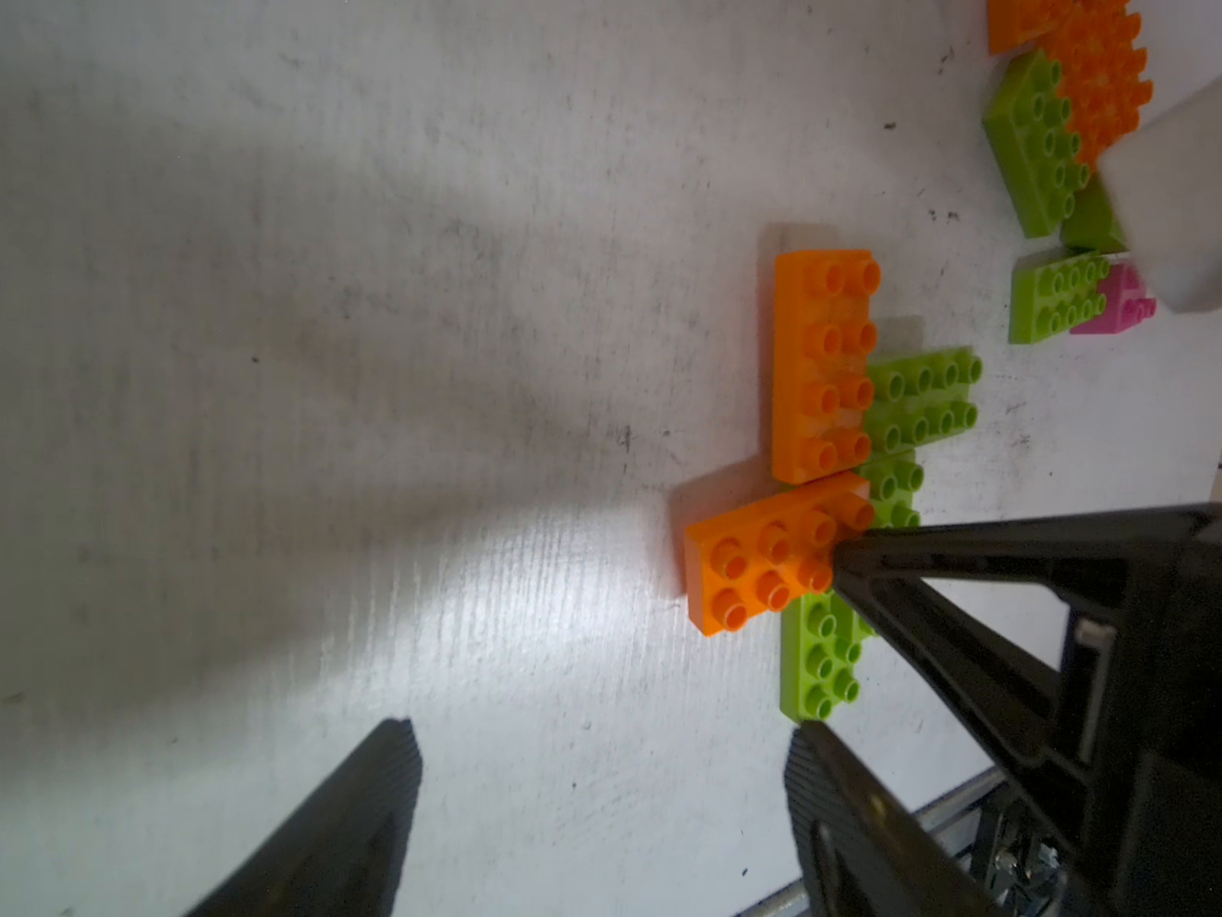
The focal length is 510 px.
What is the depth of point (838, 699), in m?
0.20
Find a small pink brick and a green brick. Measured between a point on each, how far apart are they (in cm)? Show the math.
Small pink brick: at (1128, 297), depth ≈ 25.1 cm
Green brick: at (919, 412), depth ≈ 18.3 cm
Gap across the image ≈ 15.6 cm
Depth gap = 25.1 − 18.3 = 6.8 cm
Distance = √(gap across the image² + depth gap²) = √(15.6² + 6.8²) = 17.0 cm
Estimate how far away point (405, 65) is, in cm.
10.4
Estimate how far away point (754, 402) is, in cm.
16.6
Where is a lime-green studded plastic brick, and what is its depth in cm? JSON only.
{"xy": [1026, 119], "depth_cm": 19.5}
